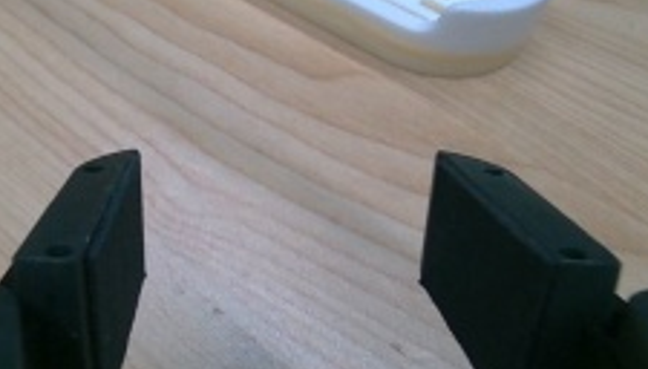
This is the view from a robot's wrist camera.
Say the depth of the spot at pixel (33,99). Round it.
About 0.16 m.
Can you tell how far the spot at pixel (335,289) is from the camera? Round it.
About 0.15 m.
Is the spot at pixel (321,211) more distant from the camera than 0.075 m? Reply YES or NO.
YES
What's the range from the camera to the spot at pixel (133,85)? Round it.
It's 0.17 m away.
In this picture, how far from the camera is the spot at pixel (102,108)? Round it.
The camera is 0.17 m from the spot at pixel (102,108).
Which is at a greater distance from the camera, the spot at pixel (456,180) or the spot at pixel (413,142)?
The spot at pixel (413,142) is further away.
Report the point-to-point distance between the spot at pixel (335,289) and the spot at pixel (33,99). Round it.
Close to 0.10 m.
